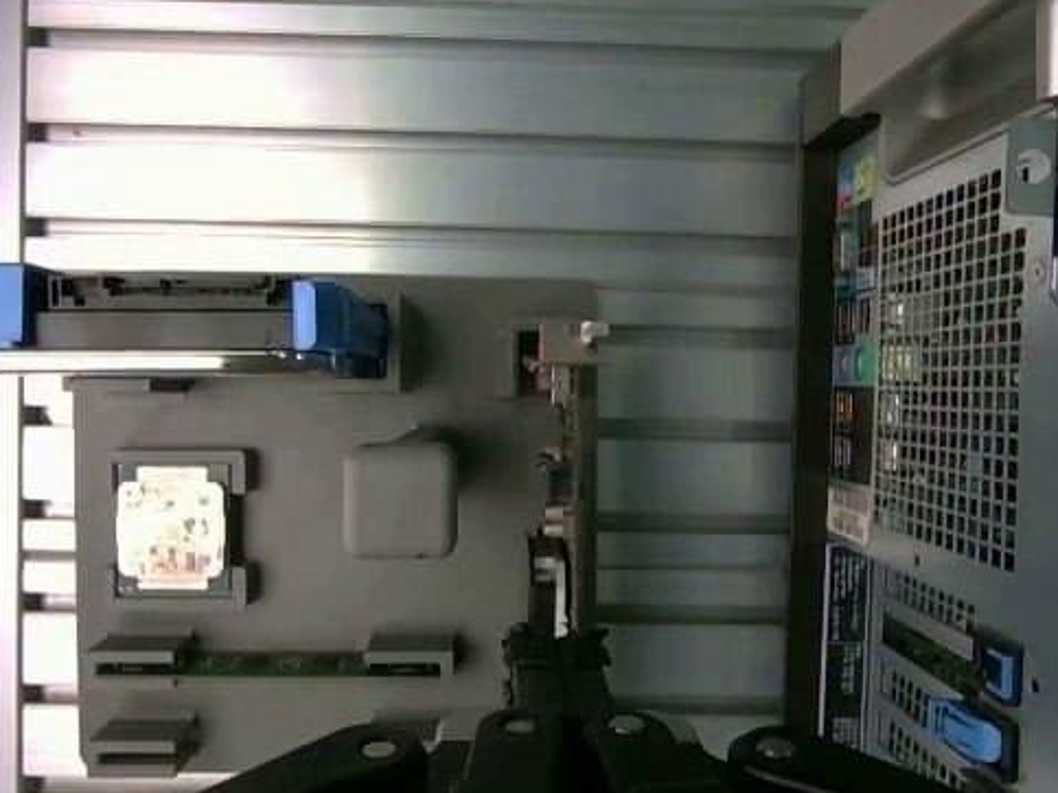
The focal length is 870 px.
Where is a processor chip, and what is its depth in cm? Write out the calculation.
Pixel: (171, 524)
Endpoints: (171, 467), (171, 590)
Size in pixels = 590 - 467 = 123 px
True size ~ 5.0 cm
Depth = focal length * true size / size in pixels = 870 * 5.0 / 123 = 35.4 cm
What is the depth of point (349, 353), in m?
0.263
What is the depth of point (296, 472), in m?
0.361
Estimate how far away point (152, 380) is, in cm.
32.7
